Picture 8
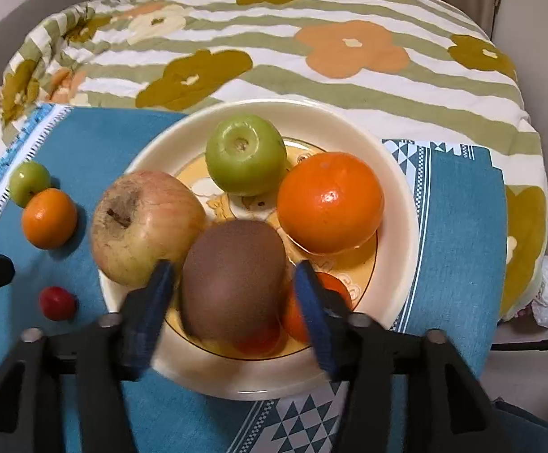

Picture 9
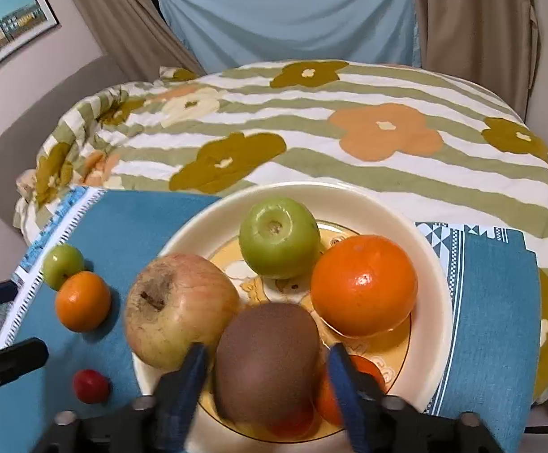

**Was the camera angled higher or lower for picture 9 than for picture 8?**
higher

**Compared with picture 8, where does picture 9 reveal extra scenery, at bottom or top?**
top

